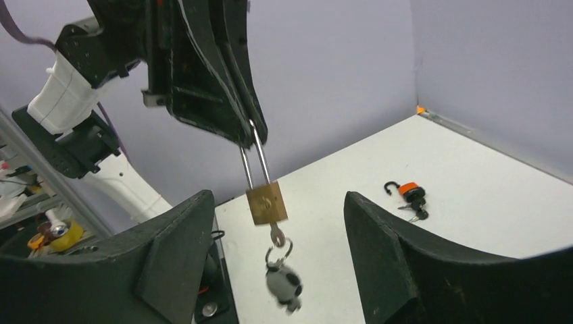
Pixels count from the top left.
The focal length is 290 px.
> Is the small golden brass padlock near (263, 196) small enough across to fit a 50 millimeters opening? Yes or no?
yes
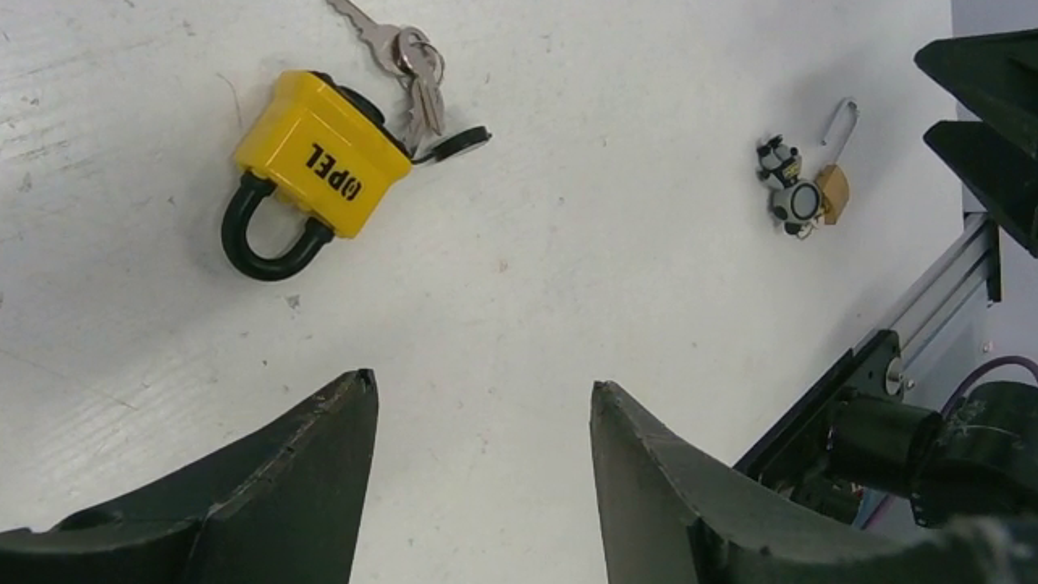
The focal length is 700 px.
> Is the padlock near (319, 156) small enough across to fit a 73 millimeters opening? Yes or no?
yes
